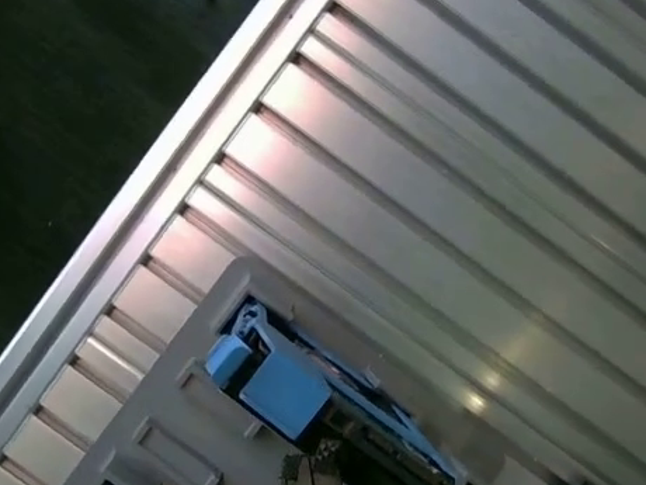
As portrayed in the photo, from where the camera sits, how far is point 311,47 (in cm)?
35.4

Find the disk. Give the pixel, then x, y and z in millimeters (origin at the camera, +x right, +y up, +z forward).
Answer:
(374,426), at (19, -69, 210)

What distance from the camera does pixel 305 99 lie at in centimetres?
35.4

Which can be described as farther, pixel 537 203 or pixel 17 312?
pixel 17 312

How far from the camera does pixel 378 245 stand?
35.9 centimetres

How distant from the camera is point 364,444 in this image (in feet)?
0.67

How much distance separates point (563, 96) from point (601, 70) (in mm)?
29

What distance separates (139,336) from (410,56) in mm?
248

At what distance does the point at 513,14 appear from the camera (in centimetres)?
36.5

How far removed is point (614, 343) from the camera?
1.232 feet

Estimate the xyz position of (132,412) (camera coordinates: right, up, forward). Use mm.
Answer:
(-119, -106, 337)

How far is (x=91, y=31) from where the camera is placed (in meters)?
1.14

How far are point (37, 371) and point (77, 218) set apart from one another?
2.853 ft

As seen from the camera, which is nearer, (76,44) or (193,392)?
(193,392)

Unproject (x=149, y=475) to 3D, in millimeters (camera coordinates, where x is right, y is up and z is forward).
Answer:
(-108, -145, 335)

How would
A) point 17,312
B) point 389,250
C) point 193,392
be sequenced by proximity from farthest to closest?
point 17,312, point 389,250, point 193,392

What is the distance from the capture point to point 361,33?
35.7cm

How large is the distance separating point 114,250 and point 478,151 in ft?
0.79
